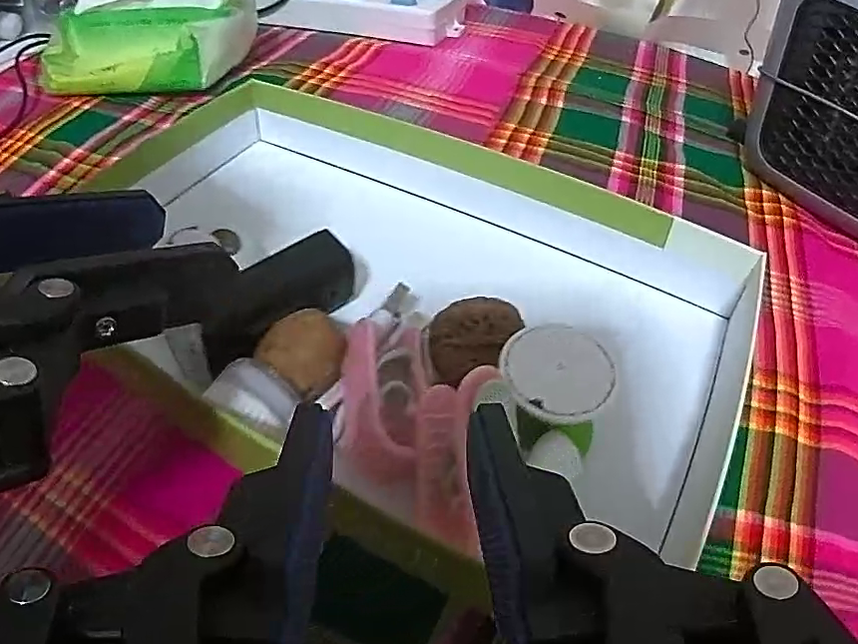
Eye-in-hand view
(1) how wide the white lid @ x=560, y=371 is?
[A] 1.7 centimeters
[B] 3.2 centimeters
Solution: B
